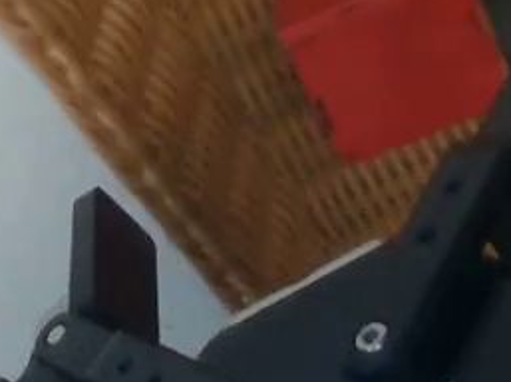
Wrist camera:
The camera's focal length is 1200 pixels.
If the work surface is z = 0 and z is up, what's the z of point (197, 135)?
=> about 0.038 metres
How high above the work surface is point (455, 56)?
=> about 0.068 metres
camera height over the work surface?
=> about 0.339 metres
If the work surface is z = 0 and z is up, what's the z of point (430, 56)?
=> about 0.067 metres
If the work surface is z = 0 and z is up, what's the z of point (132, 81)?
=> about 0.047 metres
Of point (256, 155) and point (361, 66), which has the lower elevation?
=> point (256, 155)
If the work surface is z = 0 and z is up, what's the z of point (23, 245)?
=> about 0.000 metres
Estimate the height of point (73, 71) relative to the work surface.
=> about 0.064 metres
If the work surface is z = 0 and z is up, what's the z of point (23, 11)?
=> about 0.062 metres
